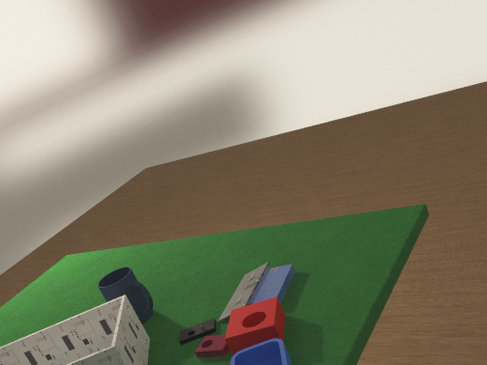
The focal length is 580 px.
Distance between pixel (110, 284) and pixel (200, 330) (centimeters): 29cm
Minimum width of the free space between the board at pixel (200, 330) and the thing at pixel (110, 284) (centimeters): 12cm
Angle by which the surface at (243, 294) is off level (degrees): 17 degrees
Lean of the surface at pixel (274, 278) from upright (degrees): 90 degrees
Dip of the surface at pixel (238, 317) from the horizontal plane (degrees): 1 degree
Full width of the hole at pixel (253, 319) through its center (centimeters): 5cm
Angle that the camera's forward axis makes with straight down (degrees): 74 degrees
